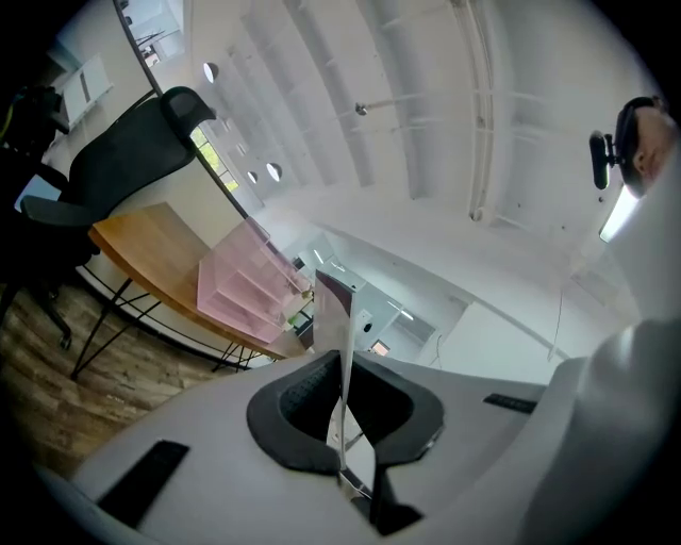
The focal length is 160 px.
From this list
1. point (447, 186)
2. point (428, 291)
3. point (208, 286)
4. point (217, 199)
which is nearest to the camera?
point (208, 286)

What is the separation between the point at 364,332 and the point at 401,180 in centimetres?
332.8

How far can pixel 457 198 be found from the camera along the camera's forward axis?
2.111 meters

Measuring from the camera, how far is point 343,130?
260.5cm

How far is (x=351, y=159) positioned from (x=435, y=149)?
1804mm

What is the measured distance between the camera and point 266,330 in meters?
0.530

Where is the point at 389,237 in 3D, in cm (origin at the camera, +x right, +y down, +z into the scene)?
(72.7, -51.0, 235.4)

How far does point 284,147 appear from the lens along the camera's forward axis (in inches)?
150.21

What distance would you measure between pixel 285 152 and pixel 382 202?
3361 mm

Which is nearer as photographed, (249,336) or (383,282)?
(249,336)

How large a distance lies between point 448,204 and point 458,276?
4.790 feet

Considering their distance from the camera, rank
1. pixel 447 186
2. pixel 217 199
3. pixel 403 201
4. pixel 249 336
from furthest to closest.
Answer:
1. pixel 403 201
2. pixel 447 186
3. pixel 217 199
4. pixel 249 336

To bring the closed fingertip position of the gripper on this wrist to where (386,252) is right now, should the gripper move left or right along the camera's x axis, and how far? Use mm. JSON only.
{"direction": "right", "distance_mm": 635}

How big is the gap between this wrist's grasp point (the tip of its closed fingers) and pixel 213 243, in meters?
0.980

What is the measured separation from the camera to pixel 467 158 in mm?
1526

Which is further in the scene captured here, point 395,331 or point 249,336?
point 395,331

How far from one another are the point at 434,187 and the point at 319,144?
2802mm

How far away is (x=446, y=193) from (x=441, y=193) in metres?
0.108

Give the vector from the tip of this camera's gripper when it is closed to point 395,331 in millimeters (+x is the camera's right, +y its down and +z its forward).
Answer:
(1317, 1443, 3647)

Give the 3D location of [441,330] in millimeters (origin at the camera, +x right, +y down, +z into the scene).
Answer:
(2118, 1265, 3017)

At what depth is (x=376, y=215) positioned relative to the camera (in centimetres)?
279.9

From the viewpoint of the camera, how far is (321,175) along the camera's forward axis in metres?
4.113

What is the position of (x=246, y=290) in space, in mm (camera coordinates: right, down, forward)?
(-281, 55, 432)

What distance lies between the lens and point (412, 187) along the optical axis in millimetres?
2577

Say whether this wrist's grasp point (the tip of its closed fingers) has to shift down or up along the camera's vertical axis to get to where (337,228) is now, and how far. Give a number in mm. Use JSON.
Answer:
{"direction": "up", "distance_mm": 875}

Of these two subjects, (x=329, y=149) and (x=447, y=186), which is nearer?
(x=447, y=186)

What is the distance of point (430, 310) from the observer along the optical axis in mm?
3252
